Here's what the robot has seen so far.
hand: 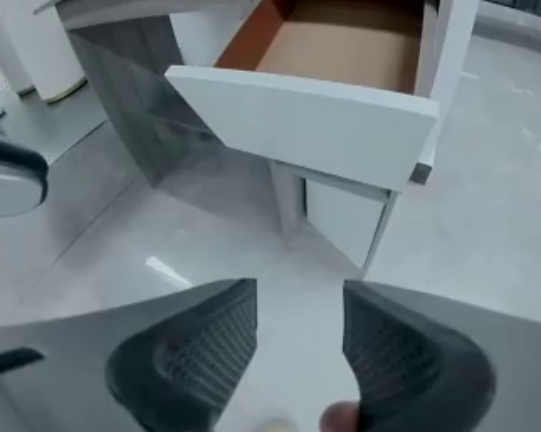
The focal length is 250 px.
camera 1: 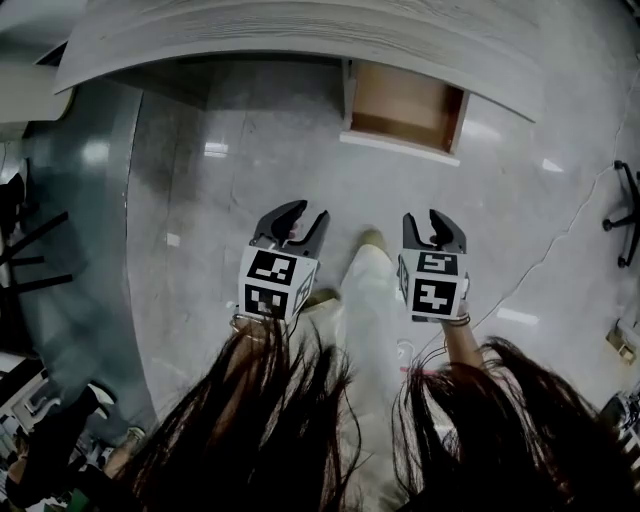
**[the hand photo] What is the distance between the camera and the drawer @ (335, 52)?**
I'd estimate 0.226 meters.

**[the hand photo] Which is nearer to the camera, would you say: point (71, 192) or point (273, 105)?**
Point (273, 105), I think.

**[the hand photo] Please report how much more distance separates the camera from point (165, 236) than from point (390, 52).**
Looks like 0.631 meters.

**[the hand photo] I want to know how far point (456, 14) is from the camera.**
It's about 0.359 meters away.

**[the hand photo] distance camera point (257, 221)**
0.816 meters, roughly.

